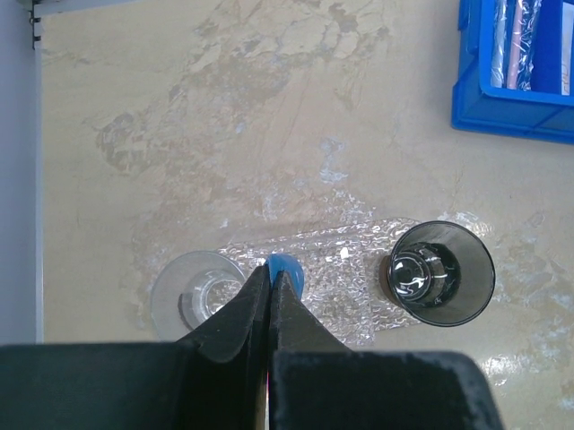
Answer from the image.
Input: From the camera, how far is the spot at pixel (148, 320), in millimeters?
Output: Maybe 383 mm.
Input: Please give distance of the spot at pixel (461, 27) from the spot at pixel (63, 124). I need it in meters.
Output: It comes to 0.509 m.
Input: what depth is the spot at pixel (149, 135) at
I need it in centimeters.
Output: Roughly 42.5 cm from the viewpoint.
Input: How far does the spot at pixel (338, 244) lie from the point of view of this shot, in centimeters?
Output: I'd say 39.1 cm.
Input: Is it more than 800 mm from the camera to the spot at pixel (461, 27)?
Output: No
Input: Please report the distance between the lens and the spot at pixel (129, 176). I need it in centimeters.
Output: Looks like 41.6 cm.
